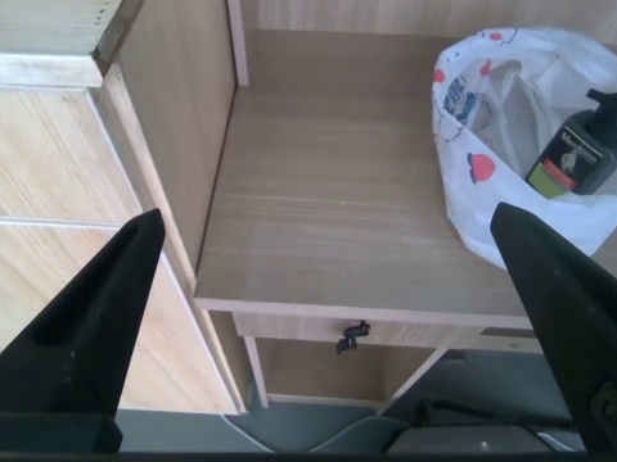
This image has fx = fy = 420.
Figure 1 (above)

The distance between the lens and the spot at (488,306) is 435 mm.
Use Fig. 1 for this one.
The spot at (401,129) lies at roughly 574 mm from the camera.
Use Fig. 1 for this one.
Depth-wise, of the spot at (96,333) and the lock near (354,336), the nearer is the spot at (96,333).
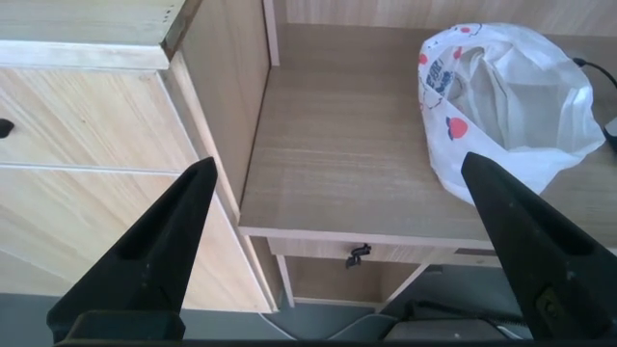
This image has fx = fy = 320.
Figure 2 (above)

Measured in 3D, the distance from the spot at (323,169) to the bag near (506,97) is 355 mm.
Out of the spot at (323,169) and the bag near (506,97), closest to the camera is the spot at (323,169).
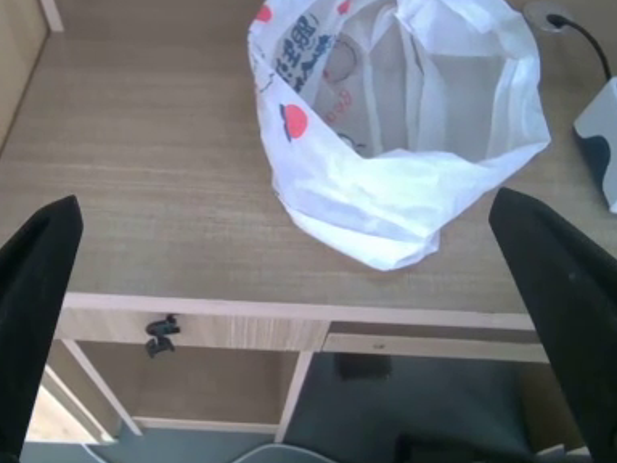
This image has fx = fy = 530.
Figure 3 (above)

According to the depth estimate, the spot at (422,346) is 569 mm from the camera.
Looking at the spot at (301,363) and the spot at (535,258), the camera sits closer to the spot at (535,258).
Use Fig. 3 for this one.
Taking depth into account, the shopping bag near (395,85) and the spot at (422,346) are 275 mm apart.
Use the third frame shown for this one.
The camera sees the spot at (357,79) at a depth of 585 mm.
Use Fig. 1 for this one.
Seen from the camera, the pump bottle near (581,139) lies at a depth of 446 mm.
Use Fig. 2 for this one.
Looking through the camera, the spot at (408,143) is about 509 mm away.
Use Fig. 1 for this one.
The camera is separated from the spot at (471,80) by 569 mm.
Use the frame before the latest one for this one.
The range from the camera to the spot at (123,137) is 287 mm.
